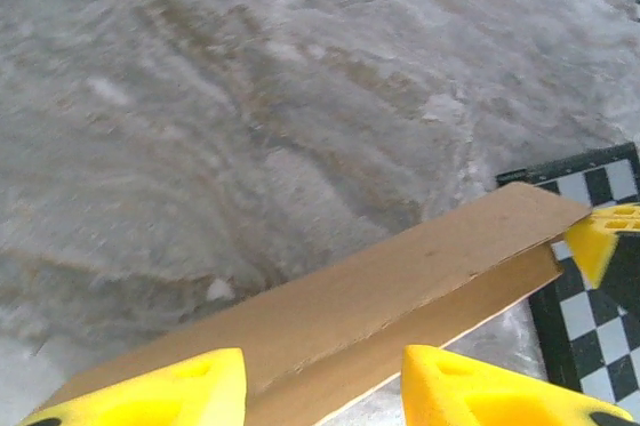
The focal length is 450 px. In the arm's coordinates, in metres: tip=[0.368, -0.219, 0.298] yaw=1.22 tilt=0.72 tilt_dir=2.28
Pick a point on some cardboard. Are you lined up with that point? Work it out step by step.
Cardboard: pixel (322, 338)
Going straight down, the gripper lands at: (177, 303)
Error right in the image ~ 0.042 m
Error up in the image ~ -0.006 m
Image right, in the arm's axes = (cos(yaw), sin(yaw)) = (cos(1.22), sin(1.22)) = (0.344, 0.939)
Image up, in the arm's axes = (-sin(yaw), cos(yaw)) = (-0.939, 0.344)
Move = error right * image right + error up * image up = 0.042 * (0.344, 0.939) + (-0.006) * (-0.939, 0.344) = (0.020, 0.037) m
Goal = tip + move = (0.368, -0.219) + (0.020, 0.037) = (0.388, -0.182) m
Length of the move = sqrt(0.020**2 + 0.037**2) = 0.042 m
Lined up (within 0.02 m)? 0.042 >= 0.02, so no
